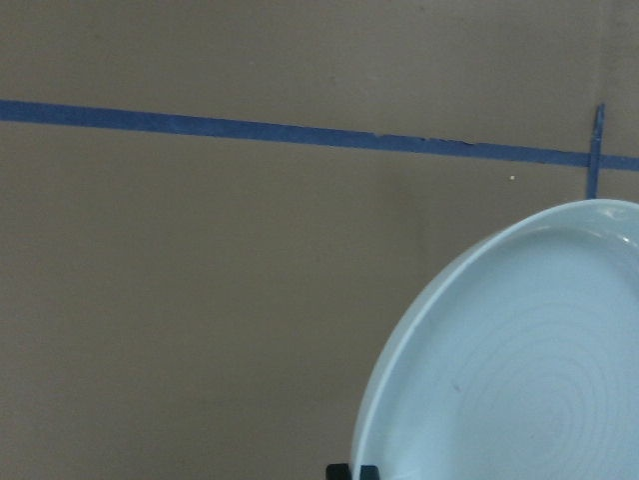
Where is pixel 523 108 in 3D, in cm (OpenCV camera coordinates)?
(13.4, -9.2, 30.8)

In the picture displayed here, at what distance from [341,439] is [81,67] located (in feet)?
0.824

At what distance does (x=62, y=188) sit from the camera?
23.5cm

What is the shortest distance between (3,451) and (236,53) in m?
0.238

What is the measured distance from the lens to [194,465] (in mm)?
263

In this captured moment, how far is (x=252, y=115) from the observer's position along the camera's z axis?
259 millimetres

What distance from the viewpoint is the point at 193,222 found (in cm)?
25.4

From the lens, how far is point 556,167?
319mm

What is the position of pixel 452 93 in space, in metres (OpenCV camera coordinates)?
(0.083, -0.096, 0.292)

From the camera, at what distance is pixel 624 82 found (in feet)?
1.081

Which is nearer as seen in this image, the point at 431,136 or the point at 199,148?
the point at 199,148

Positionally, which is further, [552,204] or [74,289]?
[552,204]

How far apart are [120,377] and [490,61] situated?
0.289 meters

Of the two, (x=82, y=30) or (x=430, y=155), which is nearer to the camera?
(x=82, y=30)

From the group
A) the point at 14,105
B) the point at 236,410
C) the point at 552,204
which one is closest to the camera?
the point at 14,105

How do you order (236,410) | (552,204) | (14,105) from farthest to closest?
(552,204)
(236,410)
(14,105)

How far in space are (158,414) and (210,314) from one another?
0.061 meters

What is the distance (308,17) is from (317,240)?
12.5 cm

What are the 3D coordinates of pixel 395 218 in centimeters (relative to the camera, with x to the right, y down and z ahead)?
(4.7, -1.9, 28.8)

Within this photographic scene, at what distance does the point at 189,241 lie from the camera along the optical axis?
0.254 m

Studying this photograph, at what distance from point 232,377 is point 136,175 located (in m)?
0.122

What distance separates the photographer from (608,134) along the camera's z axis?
329 mm

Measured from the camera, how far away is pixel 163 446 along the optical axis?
0.846 ft
